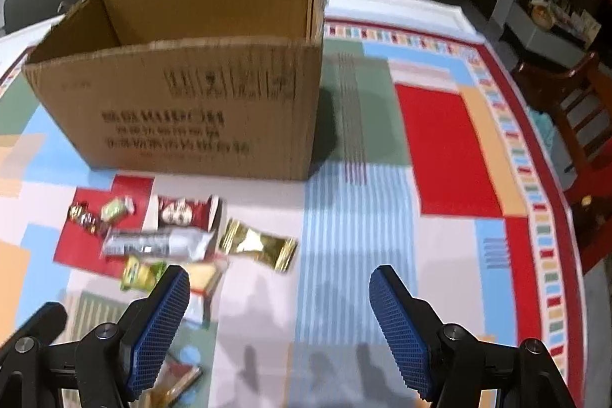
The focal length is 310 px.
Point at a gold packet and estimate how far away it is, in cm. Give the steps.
Position in the image: (270, 250)
Opposite edges: (224, 234), (292, 257)
Apparent size = sqrt((292 - 224)**2 + (257 - 234)**2) = 72 px
Actual size ~ 5.9 cm
Depth = focal length * actual size / apparent size = 310 * 5.9 / 72 = 25.4 cm
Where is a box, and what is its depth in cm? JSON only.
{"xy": [184, 69], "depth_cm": 16.9}
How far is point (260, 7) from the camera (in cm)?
26.7
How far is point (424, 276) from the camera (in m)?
0.230
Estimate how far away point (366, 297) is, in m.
0.225
